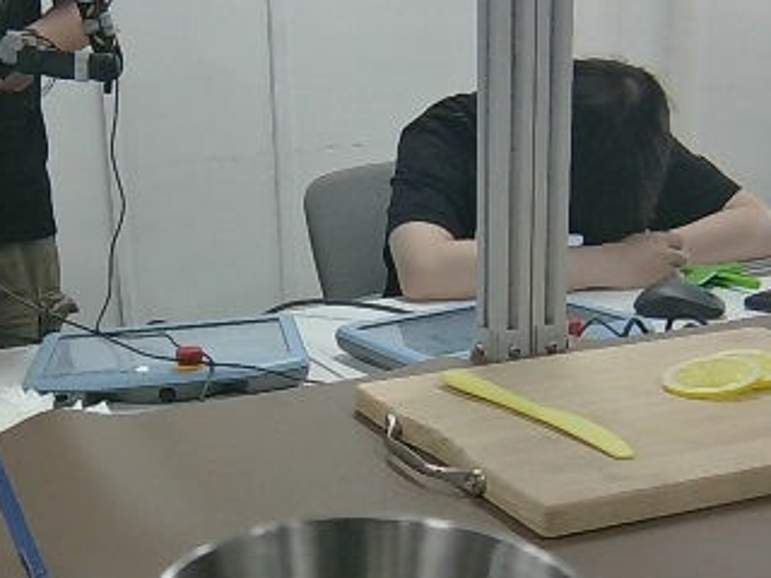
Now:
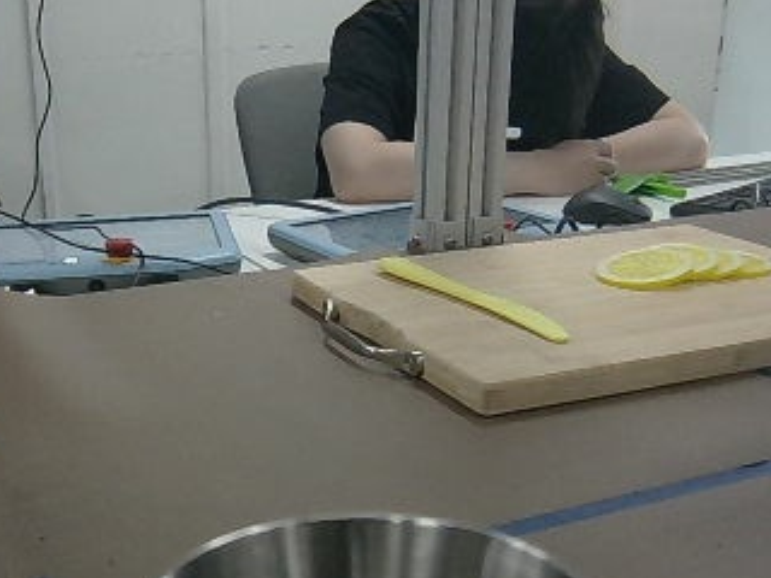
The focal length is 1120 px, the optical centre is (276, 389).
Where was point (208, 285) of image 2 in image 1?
[273, 399]
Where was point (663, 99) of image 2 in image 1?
[734, 189]
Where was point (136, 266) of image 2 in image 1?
[205, 374]
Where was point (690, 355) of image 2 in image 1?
[757, 471]
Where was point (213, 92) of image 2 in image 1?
[283, 193]
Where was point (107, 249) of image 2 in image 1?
[177, 357]
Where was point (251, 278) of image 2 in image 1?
[316, 390]
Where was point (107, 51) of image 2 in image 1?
[180, 157]
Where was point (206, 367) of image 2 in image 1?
[268, 487]
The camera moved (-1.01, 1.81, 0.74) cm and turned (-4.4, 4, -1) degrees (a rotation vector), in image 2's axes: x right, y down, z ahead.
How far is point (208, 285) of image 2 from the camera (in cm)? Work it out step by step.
In image 1: (273, 399)
Lens distortion: small
Corrected for the turn = (273, 399) rotated by (4.4, -4, 1) degrees = (195, 312)
Disparity in y = 312 − 285 = 27 px
Pixels from centre = 312 − 389 = -77 px
Depth = (focal length × move down − pixels from centre × move ahead) ÷ disparity = (1120 × 1.81 − (-77) × 0.74) ÷ 27 = (2027.2 − (-56.98)) ÷ 27 = 2084.18 ÷ 27 = 77.2 cm
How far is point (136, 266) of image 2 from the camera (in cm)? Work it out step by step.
In image 1: (205, 374)
Lens distortion: small
Corrected for the turn = (205, 374) rotated by (4.4, -4, 1) degrees = (127, 285)
Disparity in y = 285 − 266 = 19 px
Pixels from centre = 285 − 389 = -104 px
Depth = (focal length × move down − pixels from centre × move ahead) ÷ disparity = (1120 × 1.81 − (-104) × 0.74) ÷ 19 = (2027.2 − (-76.96)) ÷ 19 = 2104.16 ÷ 19 = 110.7 cm
